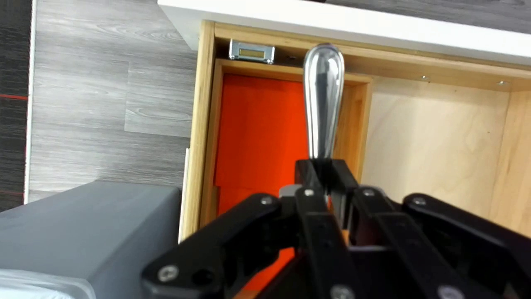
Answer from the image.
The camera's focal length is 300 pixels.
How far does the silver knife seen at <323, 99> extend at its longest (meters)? 0.060 m
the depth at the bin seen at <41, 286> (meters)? 0.362 m
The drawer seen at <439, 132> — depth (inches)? 14.6 in
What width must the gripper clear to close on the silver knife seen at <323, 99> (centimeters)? 1.9 cm
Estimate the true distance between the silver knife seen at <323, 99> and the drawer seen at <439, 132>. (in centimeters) 28.0 cm
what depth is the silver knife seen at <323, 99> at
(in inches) 6.3 in
